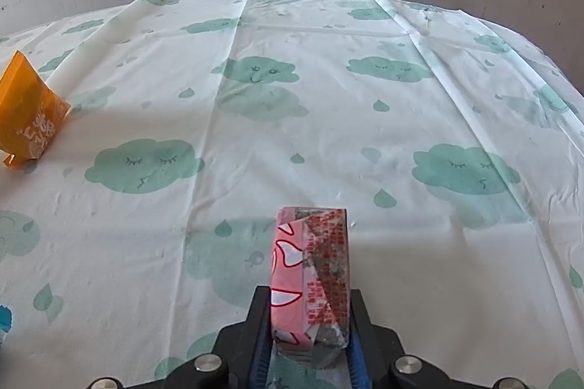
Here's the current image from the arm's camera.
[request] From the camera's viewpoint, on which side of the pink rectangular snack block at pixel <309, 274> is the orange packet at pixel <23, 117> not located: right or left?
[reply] right
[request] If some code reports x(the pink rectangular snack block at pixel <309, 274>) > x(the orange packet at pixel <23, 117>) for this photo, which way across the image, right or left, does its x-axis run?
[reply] right
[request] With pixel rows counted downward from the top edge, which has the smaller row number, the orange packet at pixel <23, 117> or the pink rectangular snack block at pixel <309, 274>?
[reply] the orange packet
